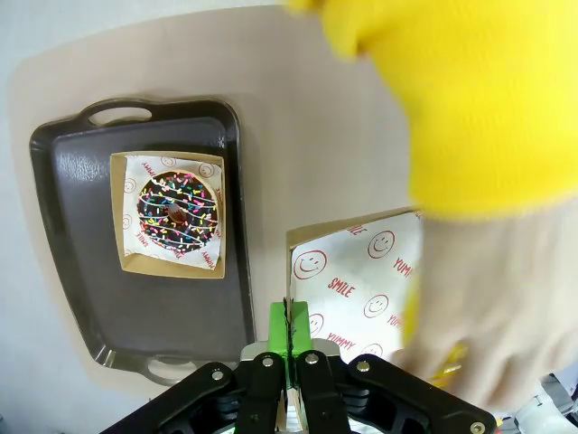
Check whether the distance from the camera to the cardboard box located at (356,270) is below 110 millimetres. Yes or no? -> no
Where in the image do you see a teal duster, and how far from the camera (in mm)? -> I can't tell, because I don't see any teal duster.
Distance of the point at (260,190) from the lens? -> 376 millimetres
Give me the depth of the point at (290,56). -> 324 millimetres
